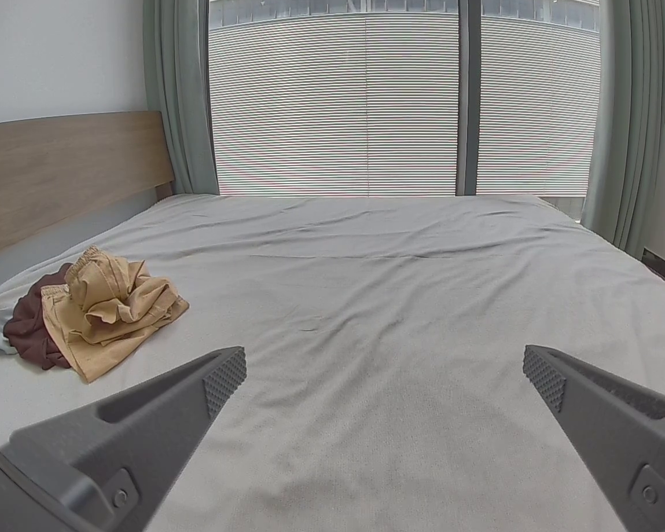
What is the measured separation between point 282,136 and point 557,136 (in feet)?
4.865

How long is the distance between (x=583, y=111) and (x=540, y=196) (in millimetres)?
526

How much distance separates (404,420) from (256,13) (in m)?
1.823

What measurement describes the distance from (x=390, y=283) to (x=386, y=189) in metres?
0.971

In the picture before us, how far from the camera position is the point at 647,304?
46.0 cm

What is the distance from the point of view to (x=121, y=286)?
0.603m

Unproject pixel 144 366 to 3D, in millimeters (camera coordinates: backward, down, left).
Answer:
(-521, 194, 347)

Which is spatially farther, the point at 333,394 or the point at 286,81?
the point at 286,81

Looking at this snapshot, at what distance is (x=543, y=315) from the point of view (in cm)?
52.3

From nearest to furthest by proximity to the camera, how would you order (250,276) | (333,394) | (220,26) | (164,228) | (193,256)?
(333,394), (250,276), (193,256), (164,228), (220,26)

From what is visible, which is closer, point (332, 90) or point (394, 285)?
point (394, 285)

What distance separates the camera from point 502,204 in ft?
3.903

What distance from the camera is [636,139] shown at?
92.8 centimetres

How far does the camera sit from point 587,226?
4.007 feet

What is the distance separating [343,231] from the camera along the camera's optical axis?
1039 millimetres

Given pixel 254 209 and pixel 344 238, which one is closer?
pixel 344 238

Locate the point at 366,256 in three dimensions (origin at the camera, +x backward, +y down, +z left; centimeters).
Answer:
(-85.2, -2.7, -9.4)

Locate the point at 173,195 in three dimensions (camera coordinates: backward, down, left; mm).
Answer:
(-1619, -366, 920)

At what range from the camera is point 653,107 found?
0.822 metres

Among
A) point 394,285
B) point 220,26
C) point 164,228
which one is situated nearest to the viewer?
point 394,285

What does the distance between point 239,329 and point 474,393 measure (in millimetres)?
441

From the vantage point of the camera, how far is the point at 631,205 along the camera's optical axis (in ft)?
3.548

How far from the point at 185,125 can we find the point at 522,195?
1.795 metres
